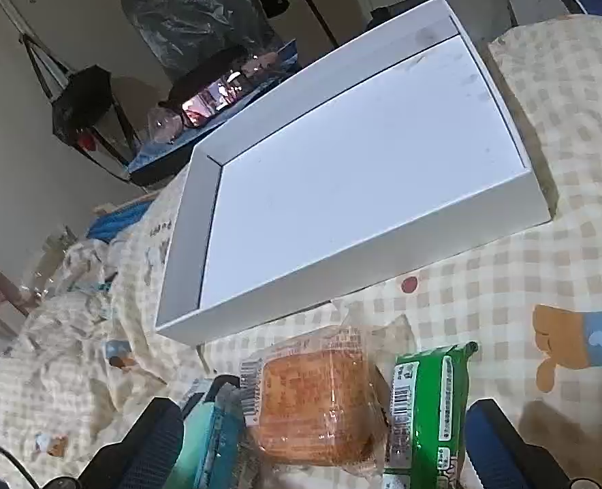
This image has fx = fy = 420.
Question: How far is point (485, 324) from the shallow white cardboard tray @ (364, 176)? Answer in a sentence.
Answer: It's about 13.9 centimeters.

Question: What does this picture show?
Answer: An empty white open box lies on a beige checked cloth with a few packaged items in front of it, between dark gripper fingers, and assorted household clutter behind.

Question: In terms of distance from the camera, does the shallow white cardboard tray @ (364, 176) exceed point (114, 26)?
Answer: no

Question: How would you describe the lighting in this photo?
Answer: Dim and uneven indoor light

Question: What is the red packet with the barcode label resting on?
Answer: The packet with the barcode label is green, not red, and it rests on a checked cloth.

